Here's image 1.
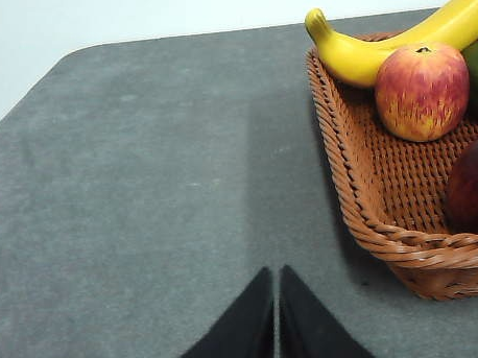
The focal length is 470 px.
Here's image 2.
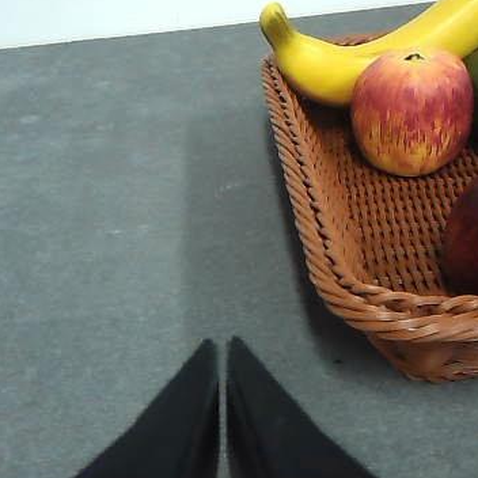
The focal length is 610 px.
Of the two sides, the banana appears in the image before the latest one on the right.
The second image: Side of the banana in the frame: right.
